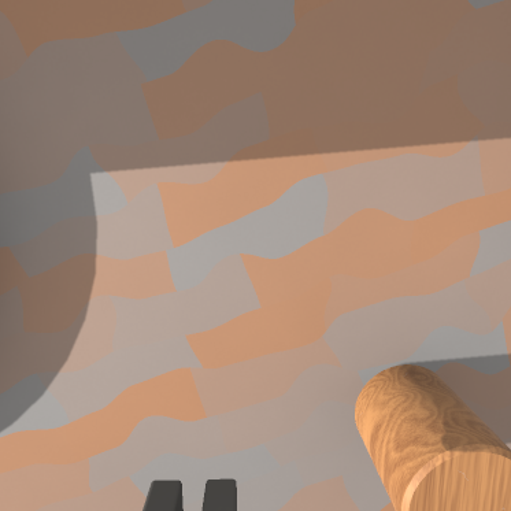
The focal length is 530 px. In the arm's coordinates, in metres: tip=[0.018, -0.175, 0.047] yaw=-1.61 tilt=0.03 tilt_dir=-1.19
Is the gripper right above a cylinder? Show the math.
Cylinder: pixel (443, 466)
Going straight down, the gripper lands at: (213, 365)
Gap right in the picture ≈ 0.049 m
Gap up in the picture ≈ -0.004 m
Picture right, in the arm's axes = (cos(yaw), sin(yaw)) = (cos(-1.61), sin(-1.61)) = (-0.039, -0.999)
Picture up, in the arm's axes = (-sin(yaw), cos(yaw)) = (0.999, -0.039)
Move = gap right * picture right + gap up * picture up = 0.049 * (-0.039, -0.999) + (-0.004) * (0.999, -0.039) = (-0.006, -0.049) m
New position = tip + move = (0.018, -0.175) + (-0.006, -0.049) = (0.012, -0.224) m
Length of the move = sqrt((-0.006)^2 + (-0.049)^2) = 0.049 m
Lined up (within 0.02 m)? 0.049 >= 0.02, so no
